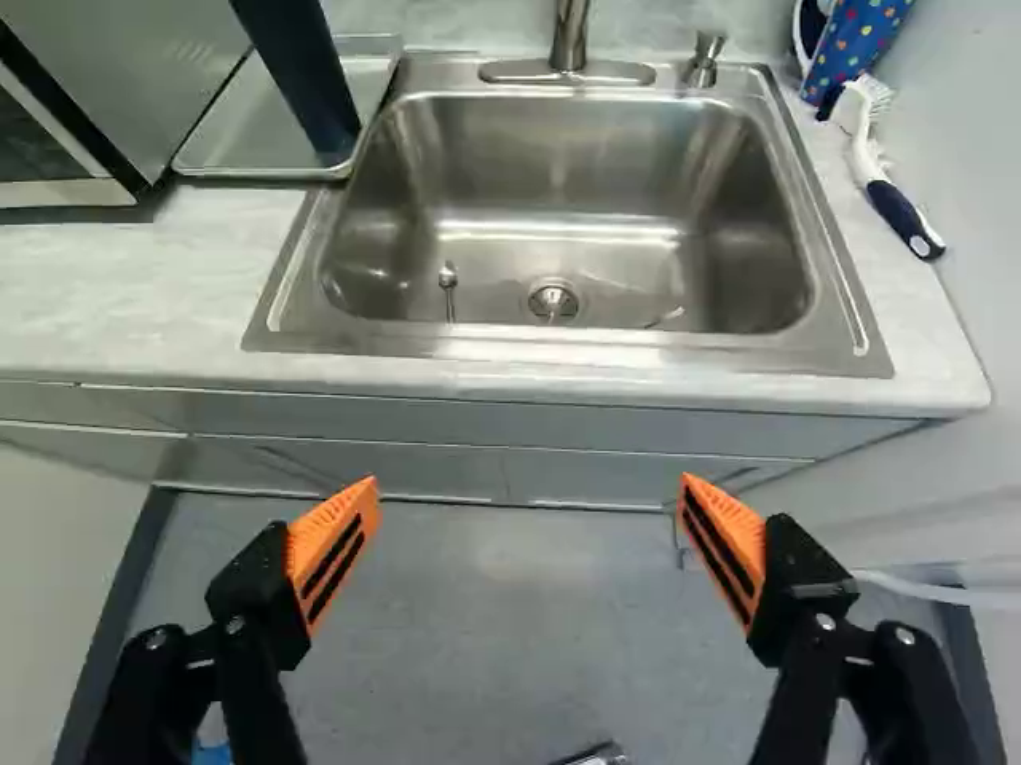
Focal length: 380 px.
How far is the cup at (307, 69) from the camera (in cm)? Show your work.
True size ≈ 7.9 cm
Edge pixels: (277, 86), (337, 53)
Size in the image = √((337 − 277)² + (86 − 53)²) = 68 px
Distance from the camera = focal length × true size ÷ size in the image = 380 × 7.9 ÷ 68 = 44.1 cm
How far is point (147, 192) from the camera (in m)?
0.476
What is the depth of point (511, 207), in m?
0.696
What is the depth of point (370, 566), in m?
1.107
